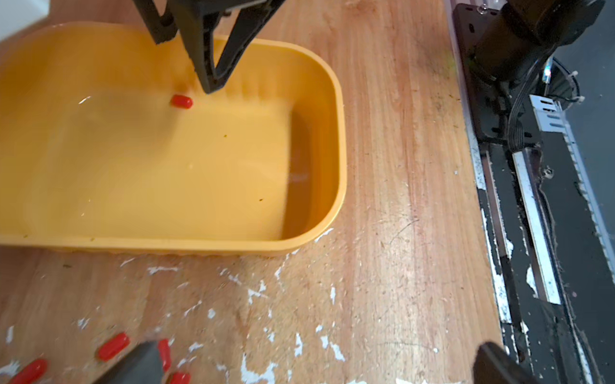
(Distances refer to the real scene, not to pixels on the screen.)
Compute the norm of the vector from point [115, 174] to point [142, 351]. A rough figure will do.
Close to 22 cm.
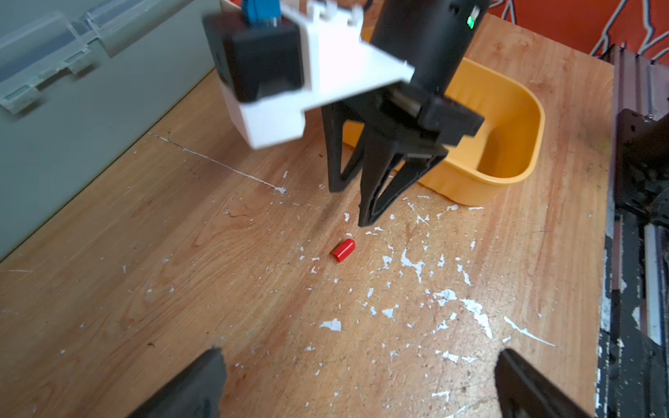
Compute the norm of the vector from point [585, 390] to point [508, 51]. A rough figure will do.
Close to 49 cm.
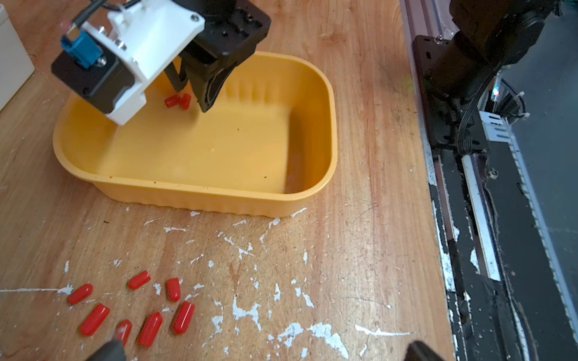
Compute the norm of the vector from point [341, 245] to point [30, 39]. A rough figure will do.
Close to 46 cm.
